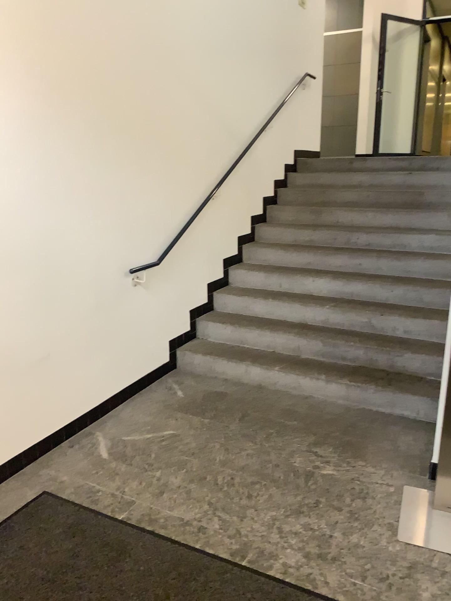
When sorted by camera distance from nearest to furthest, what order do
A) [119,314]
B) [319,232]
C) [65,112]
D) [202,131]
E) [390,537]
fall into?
1. [390,537]
2. [65,112]
3. [119,314]
4. [202,131]
5. [319,232]

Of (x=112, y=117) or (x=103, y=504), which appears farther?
(x=112, y=117)

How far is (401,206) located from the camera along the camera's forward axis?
4891 millimetres

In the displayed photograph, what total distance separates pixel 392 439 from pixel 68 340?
192cm

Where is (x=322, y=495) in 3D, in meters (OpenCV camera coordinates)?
(0.46, 0.95, 2.37)

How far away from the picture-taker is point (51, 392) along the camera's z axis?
2.75 meters

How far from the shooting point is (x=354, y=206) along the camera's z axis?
196 inches

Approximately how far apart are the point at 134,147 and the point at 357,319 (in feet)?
6.60

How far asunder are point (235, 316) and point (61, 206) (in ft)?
6.02

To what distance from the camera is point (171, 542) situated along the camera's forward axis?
207 cm

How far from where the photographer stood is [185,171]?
373 centimetres

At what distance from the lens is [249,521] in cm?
220

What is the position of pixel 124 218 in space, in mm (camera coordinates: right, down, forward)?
(-628, -475, 3145)

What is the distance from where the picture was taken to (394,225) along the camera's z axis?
181 inches

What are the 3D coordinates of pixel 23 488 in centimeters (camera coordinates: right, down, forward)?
(-97, 94, 243)

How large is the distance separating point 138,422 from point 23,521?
0.96 m

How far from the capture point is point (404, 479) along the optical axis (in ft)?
8.14

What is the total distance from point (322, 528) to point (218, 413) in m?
1.16

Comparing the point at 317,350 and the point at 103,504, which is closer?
the point at 103,504

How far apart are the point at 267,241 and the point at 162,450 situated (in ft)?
8.20

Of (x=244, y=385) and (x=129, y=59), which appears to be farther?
(x=244, y=385)

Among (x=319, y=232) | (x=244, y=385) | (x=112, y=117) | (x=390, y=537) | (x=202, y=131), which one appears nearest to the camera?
(x=390, y=537)

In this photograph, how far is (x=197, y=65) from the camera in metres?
3.73
